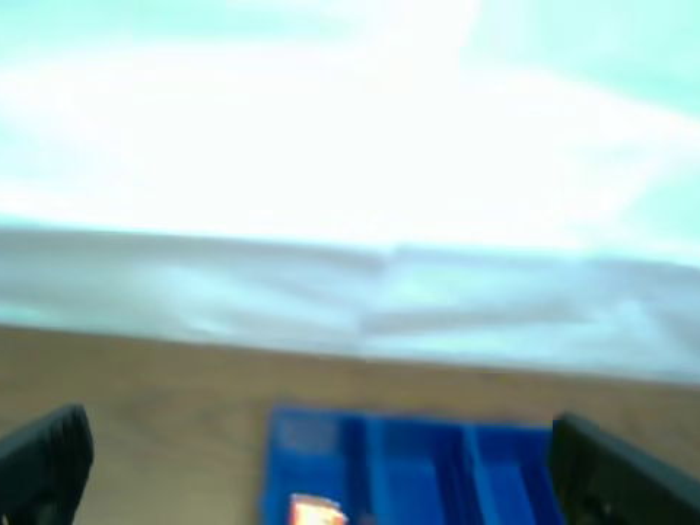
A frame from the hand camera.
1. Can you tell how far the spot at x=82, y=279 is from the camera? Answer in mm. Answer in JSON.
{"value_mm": 487}
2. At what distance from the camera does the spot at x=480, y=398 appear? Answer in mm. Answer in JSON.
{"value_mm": 625}
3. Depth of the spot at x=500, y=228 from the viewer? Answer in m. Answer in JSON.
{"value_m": 0.483}
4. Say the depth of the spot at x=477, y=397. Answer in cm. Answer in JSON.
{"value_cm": 62.4}
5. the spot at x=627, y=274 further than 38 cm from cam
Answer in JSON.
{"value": true}
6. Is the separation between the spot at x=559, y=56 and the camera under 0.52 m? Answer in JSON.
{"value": true}
